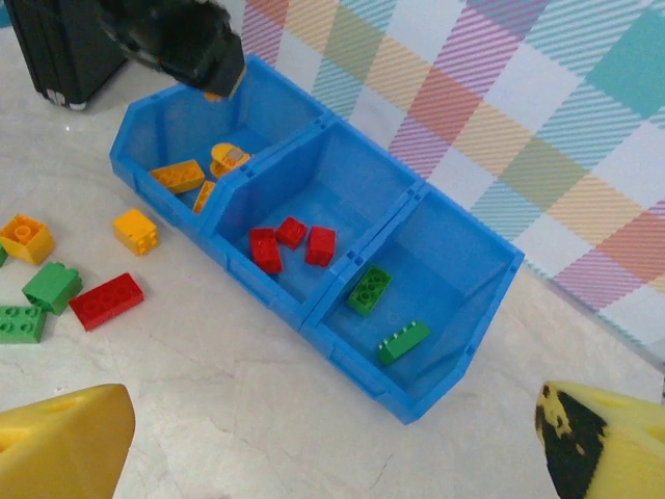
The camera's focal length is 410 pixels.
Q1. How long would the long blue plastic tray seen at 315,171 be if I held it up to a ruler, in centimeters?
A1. 45.8

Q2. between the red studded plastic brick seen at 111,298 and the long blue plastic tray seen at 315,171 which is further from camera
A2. long blue plastic tray

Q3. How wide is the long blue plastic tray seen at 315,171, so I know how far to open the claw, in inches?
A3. 9.8

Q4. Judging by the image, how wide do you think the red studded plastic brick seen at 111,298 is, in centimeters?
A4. 3.6

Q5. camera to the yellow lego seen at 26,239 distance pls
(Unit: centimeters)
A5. 41.8

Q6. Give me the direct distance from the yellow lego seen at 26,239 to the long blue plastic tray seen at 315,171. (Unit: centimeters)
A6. 36.1

